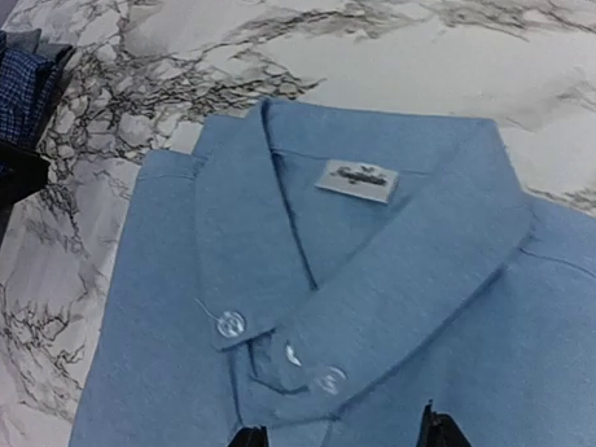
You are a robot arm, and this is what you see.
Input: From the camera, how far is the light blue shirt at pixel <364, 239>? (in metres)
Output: 0.188 metres
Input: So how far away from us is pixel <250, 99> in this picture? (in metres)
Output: 0.265 metres
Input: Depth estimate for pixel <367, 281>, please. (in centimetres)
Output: 17.6 centimetres
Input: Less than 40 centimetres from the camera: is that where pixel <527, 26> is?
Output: Yep
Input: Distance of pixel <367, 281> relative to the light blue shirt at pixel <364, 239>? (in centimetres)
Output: 2.0 centimetres
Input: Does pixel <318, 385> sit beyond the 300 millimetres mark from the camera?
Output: Nope
